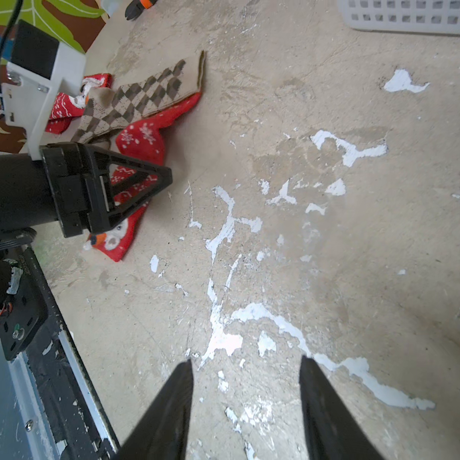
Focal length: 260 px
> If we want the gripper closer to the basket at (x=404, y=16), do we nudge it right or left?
right
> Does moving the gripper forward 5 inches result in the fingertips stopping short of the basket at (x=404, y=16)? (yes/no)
yes
